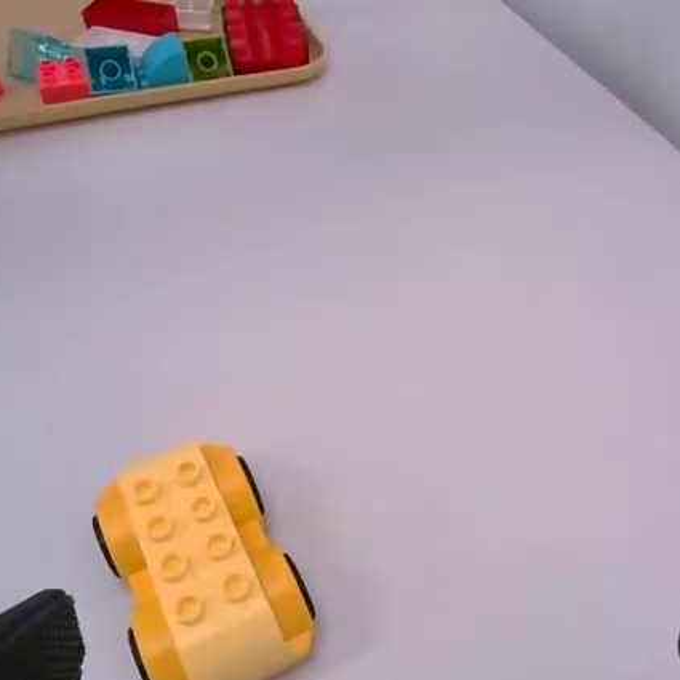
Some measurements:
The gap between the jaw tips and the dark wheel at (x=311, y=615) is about 13.9 cm.
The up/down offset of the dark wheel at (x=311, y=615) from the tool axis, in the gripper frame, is 9.7 cm down.
